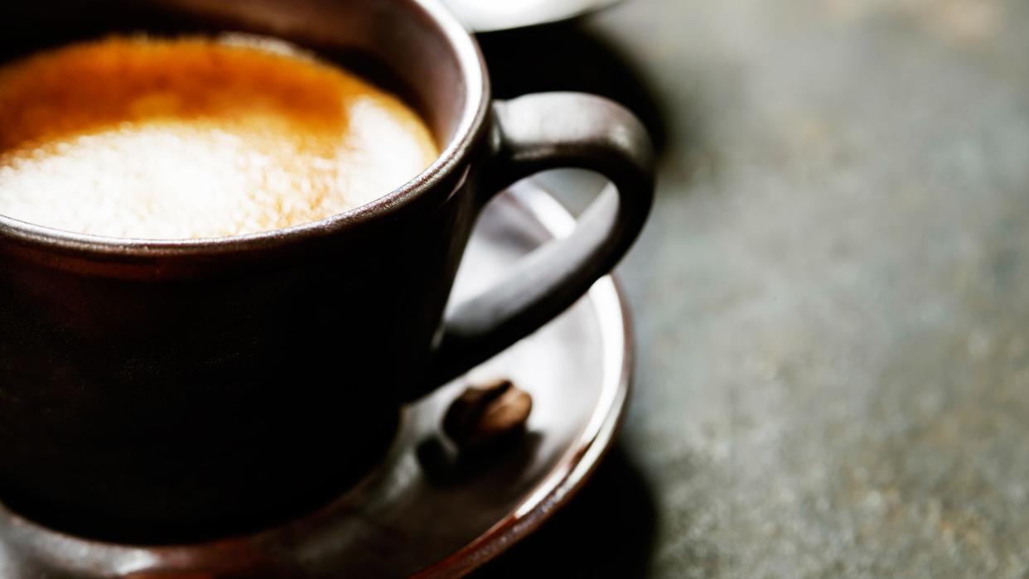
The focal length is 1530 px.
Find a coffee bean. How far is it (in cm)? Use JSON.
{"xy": [487, 417], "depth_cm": 16.9}
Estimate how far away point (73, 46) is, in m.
0.180
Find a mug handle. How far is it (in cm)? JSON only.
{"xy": [557, 259], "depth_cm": 16.8}
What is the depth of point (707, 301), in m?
0.204
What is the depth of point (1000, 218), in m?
0.230
